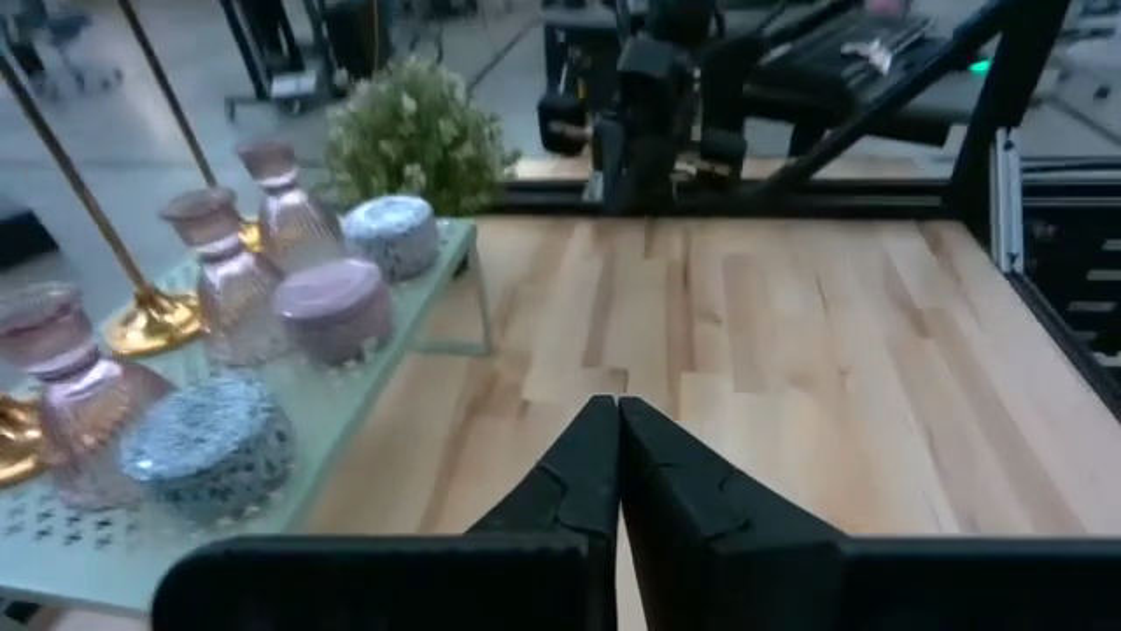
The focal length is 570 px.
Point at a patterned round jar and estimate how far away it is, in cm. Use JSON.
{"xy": [391, 230], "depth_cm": 39.9}
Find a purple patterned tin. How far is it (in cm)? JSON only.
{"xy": [333, 300], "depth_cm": 31.8}
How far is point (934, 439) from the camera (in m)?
0.45
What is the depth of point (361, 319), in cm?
32.9
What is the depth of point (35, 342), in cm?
25.9
